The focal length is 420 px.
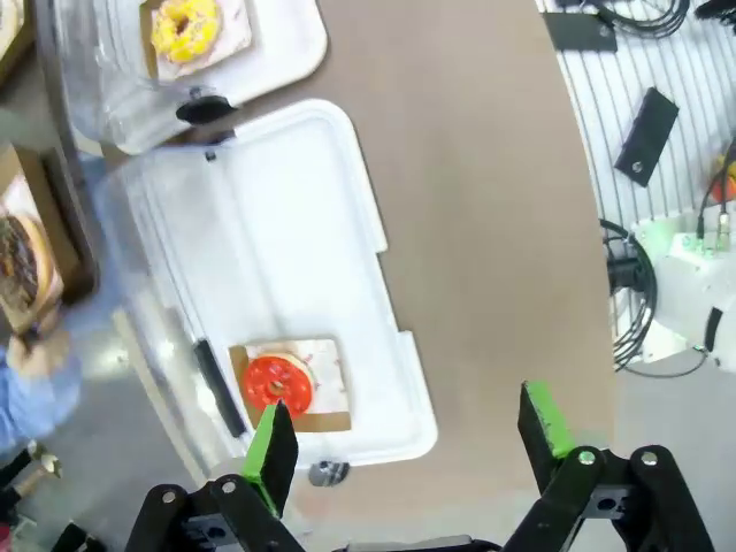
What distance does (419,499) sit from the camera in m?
0.571

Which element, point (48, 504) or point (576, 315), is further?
point (48, 504)

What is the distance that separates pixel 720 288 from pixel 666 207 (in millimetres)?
180

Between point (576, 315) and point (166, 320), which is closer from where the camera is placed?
point (576, 315)

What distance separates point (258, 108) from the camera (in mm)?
443

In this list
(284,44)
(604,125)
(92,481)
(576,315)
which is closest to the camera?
(284,44)

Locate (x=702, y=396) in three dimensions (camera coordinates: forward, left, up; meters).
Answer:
(0.663, -0.722, -0.246)

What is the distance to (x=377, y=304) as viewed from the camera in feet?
1.593

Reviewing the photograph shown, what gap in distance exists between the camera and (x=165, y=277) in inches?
20.25

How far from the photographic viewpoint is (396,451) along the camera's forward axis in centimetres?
52.3

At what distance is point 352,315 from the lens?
1.626 ft

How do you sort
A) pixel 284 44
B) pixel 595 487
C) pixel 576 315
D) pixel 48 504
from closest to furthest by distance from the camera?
1. pixel 595 487
2. pixel 284 44
3. pixel 576 315
4. pixel 48 504

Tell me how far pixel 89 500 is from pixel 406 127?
3227mm

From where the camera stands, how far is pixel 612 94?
1.653 ft

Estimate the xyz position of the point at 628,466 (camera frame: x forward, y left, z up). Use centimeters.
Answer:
(8.6, -6.8, -4.8)

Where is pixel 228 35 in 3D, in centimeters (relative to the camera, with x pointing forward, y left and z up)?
(41.4, 16.4, 29.2)

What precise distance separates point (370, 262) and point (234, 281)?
0.581 ft

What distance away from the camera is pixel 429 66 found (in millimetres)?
408

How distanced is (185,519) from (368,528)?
0.626 meters

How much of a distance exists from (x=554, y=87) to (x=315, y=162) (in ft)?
0.926

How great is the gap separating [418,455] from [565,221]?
34.6 centimetres

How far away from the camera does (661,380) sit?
0.624 m

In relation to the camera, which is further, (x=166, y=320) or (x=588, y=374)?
(x=166, y=320)
